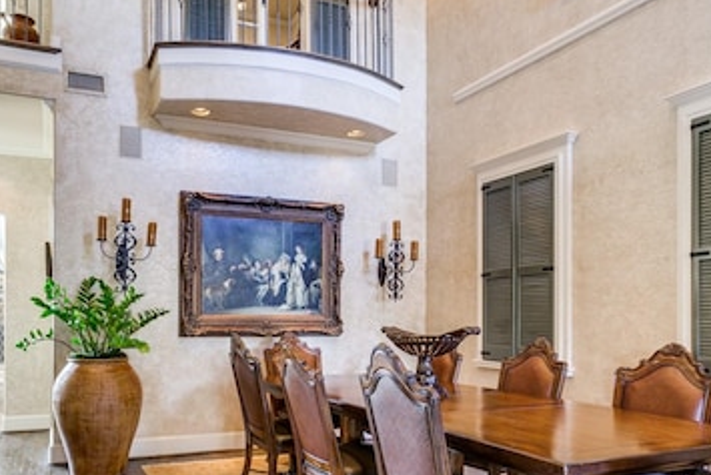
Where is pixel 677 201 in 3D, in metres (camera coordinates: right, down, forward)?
(1.99, -0.19, 4.01)

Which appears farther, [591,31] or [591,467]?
[591,31]

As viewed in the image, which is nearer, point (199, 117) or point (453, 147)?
point (199, 117)

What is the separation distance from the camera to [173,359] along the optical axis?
15.4 ft

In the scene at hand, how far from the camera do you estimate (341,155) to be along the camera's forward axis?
18.8ft

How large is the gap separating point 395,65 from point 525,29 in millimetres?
1352

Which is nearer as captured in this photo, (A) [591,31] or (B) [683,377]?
(B) [683,377]

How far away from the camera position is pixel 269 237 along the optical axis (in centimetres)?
524

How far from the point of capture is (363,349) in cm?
558

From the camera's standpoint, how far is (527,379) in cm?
352

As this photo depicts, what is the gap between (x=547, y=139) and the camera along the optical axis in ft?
16.0

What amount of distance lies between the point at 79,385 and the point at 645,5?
4.63 m

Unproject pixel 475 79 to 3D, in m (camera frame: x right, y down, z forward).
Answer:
(1.04, -1.40, 5.68)

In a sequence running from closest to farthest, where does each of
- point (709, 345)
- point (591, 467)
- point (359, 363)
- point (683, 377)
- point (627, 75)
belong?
point (591, 467) < point (683, 377) < point (709, 345) < point (627, 75) < point (359, 363)

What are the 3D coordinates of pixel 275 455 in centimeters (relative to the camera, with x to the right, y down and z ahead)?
(-50, 135, 335)

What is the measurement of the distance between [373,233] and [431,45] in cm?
202

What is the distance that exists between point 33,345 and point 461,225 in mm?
4518

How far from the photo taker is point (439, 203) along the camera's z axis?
598 centimetres

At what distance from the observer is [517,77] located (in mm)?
5274

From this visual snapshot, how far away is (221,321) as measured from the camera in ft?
16.1

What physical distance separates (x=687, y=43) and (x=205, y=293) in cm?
381

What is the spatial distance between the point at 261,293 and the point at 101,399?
6.01ft

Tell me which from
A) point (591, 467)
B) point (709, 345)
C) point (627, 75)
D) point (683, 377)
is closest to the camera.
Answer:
point (591, 467)
